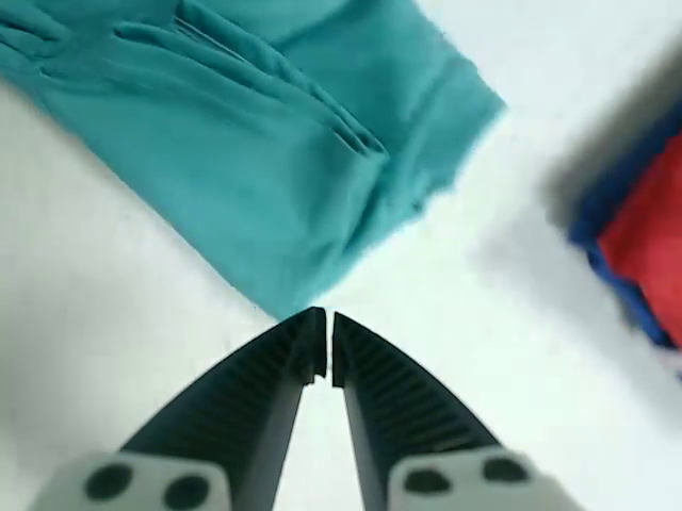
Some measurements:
camera range to the teal shirt at <213, 129>	19.4 cm
point <281, 344> camera depth	11.6 cm
viewer distance to point <599, 198>	20.4 cm
depth excess of point <559, 103> over point <249, 388>	10.9 cm
point <409, 259> distance from lens	21.5 cm
